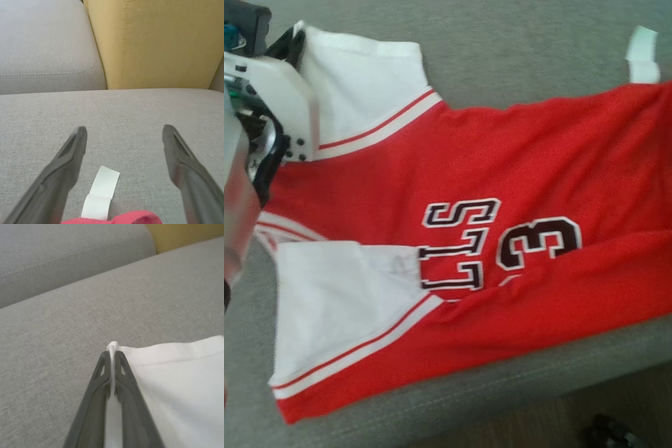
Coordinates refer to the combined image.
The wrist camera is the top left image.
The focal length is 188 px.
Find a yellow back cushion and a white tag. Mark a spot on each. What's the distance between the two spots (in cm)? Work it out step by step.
Yellow back cushion: pixel (163, 21), depth ≈ 41.2 cm
White tag: pixel (103, 190), depth ≈ 20.6 cm
Offset across the image ≈ 31.1 cm
Depth offset = 41.2 - 20.6 = 20.6 cm
Straight-line distance = sqrt(offset across the image^2 + depth offset^2) = sqrt(31.1^2 + 20.6^2) = 37.3 cm
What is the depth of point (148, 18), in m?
0.404
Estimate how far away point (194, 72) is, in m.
0.513
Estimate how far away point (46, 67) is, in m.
0.506
